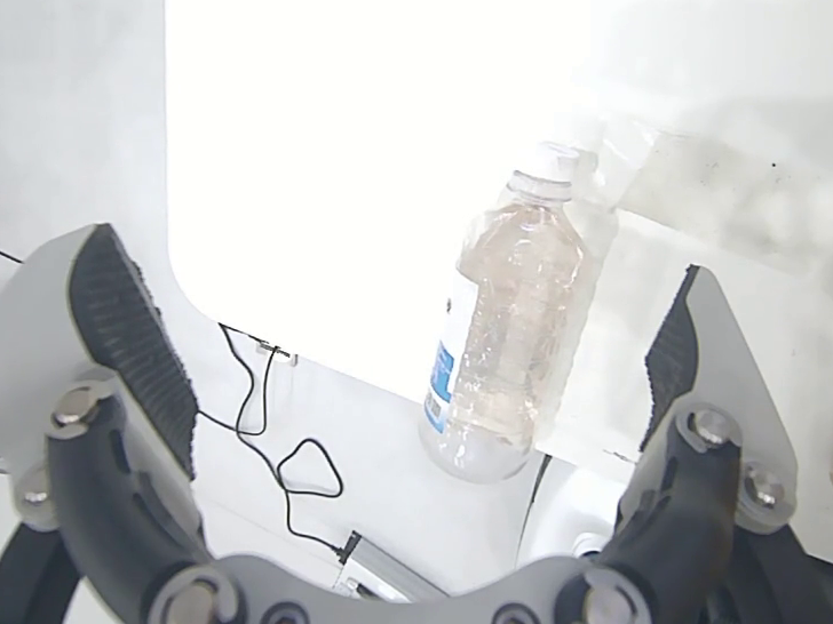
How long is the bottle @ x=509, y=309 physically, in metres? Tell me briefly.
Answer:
The actual length of the bottle @ x=509, y=309 is close to 0.185 m.
